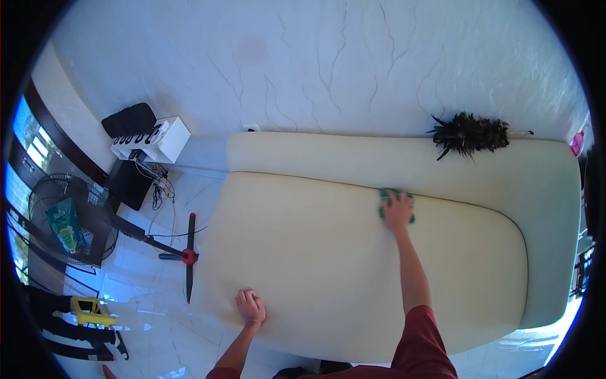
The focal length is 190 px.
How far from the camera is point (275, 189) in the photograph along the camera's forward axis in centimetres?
78.6

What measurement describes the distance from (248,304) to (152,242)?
623 mm

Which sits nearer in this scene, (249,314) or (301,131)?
(249,314)

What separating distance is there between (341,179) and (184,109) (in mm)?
800

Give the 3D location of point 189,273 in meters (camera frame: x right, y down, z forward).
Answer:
(-0.695, 0.484, 0.966)

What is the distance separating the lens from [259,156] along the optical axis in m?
0.810

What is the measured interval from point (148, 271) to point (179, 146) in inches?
36.67

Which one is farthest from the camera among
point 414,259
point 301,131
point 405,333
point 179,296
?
point 179,296

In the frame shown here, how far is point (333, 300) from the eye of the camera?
1.745 ft

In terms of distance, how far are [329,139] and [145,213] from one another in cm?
155.9

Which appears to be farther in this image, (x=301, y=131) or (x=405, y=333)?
(x=301, y=131)

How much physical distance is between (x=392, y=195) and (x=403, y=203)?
0.051m

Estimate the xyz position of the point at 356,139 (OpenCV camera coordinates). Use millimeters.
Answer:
(205, -211, 708)

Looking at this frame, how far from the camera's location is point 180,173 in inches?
52.39

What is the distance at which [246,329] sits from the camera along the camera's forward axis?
470mm

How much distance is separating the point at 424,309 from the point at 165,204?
1.631 metres

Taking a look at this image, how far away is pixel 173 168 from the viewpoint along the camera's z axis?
131.5cm

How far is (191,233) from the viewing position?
3.614 feet

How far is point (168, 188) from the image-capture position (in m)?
1.255

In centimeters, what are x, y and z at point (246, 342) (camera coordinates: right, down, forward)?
(-16.7, 43.6, 42.8)

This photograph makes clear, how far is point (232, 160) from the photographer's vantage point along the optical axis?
2.735ft

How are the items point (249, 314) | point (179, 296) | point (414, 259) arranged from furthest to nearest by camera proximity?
point (179, 296)
point (249, 314)
point (414, 259)

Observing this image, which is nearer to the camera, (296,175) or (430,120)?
(430,120)
